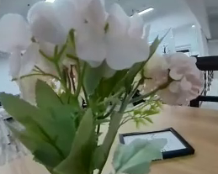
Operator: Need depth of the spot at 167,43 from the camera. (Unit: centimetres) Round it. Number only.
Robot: 492
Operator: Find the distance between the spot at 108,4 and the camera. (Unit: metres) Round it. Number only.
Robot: 4.67
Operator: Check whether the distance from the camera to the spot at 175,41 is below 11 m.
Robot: yep
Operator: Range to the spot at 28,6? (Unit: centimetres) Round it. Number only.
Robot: 302
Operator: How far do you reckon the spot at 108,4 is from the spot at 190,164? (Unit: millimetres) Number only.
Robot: 5518
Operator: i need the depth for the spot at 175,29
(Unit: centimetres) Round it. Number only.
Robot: 470
